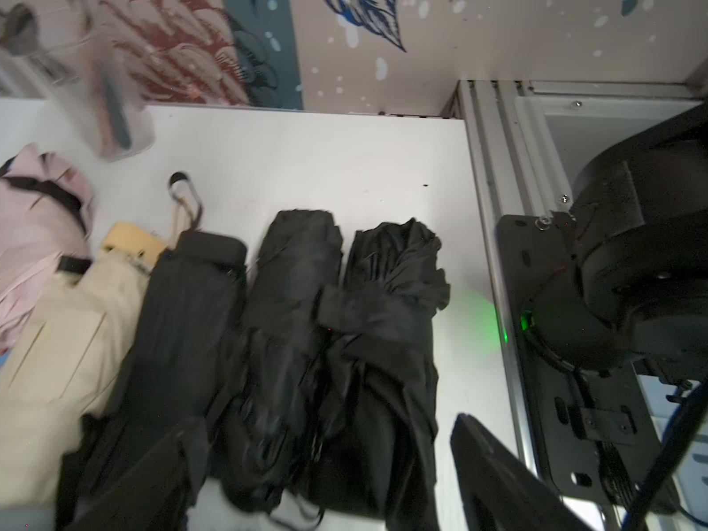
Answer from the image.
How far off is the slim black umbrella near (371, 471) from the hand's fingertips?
67 mm.
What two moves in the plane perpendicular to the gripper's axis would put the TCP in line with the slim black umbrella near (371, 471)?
Right: 20 mm / down: 60 mm.
